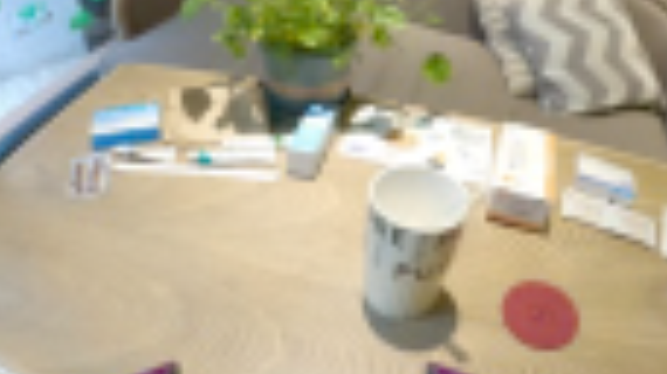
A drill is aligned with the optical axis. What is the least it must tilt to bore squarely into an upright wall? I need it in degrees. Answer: roughly 40 degrees
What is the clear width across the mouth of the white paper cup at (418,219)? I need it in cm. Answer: roughly 8.5 cm
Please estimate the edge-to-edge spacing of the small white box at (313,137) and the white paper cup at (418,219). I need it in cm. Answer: roughly 16.8 cm
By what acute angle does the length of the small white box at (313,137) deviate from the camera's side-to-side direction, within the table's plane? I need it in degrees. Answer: roughly 77 degrees
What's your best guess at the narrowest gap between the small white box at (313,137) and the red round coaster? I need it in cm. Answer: roughly 28.2 cm
